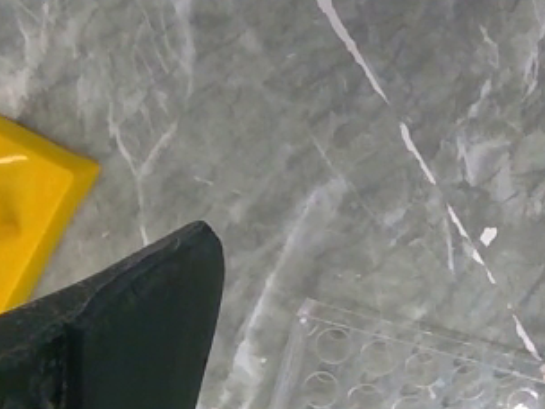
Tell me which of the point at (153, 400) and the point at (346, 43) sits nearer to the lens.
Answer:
point at (153, 400)
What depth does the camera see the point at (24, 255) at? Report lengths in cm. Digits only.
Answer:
35.6
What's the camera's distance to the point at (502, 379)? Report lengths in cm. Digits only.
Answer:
34.2
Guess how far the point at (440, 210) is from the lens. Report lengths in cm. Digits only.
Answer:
34.0
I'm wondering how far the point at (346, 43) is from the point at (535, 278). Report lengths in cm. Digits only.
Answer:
13.5
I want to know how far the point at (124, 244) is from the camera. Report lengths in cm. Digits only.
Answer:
36.4
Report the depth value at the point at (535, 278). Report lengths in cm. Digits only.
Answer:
33.6
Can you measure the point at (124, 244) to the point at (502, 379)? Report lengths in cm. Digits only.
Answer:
17.8
